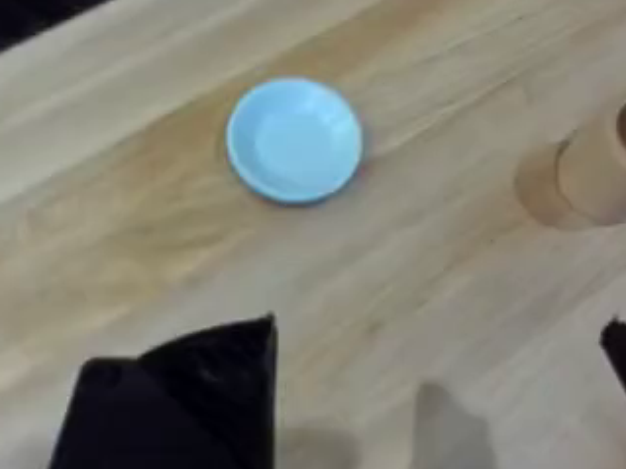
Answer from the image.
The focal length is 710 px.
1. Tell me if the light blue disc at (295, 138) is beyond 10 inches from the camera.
yes
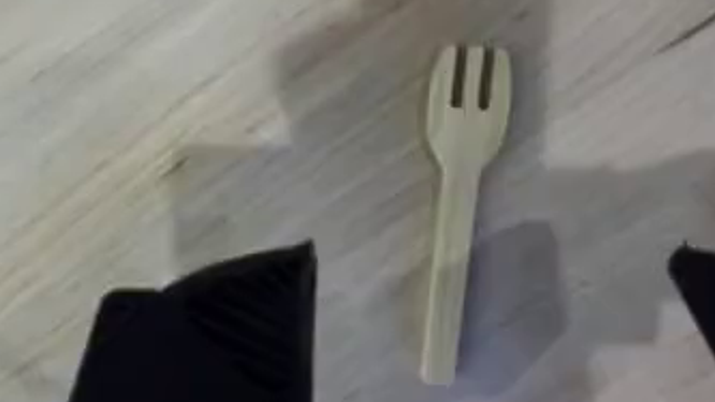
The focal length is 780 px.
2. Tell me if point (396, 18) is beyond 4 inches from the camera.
yes
